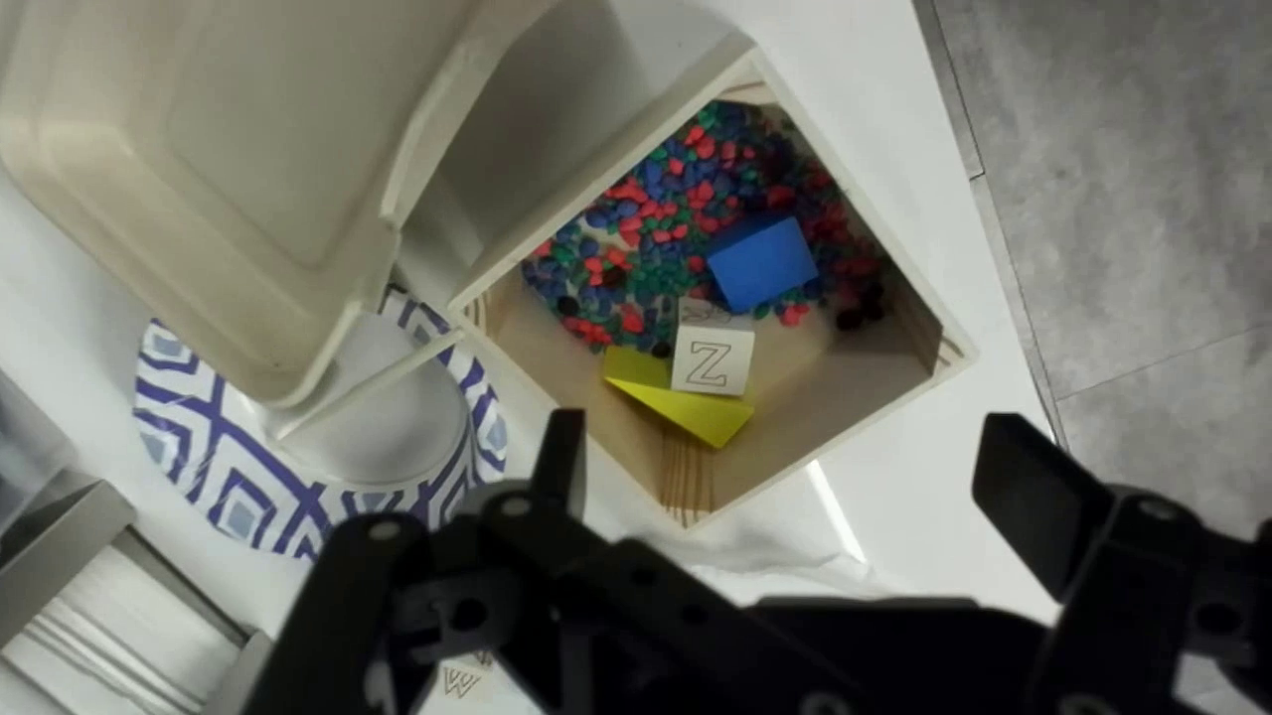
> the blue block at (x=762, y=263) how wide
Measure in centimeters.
3.7
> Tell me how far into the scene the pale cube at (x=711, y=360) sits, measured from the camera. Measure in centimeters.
28.7
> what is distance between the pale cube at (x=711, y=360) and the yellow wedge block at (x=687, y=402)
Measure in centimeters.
2.3
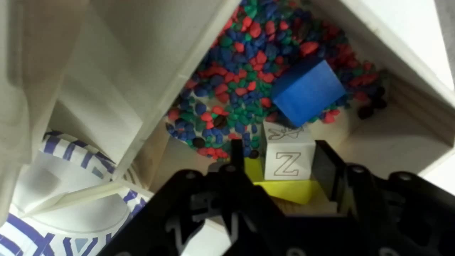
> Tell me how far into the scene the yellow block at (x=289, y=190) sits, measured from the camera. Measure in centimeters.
17.1
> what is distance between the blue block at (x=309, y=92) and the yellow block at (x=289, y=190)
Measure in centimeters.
6.5
